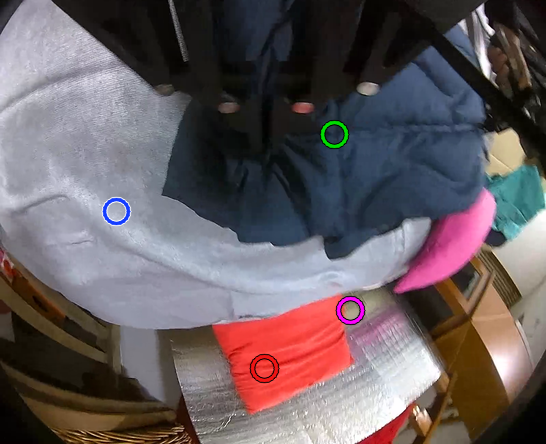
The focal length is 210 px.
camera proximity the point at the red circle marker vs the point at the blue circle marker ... the point at the blue circle marker
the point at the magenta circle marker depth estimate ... 75.5 cm
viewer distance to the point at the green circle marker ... 14.5 cm
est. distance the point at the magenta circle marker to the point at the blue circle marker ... 88.6 cm
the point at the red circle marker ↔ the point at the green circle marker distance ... 60.1 cm
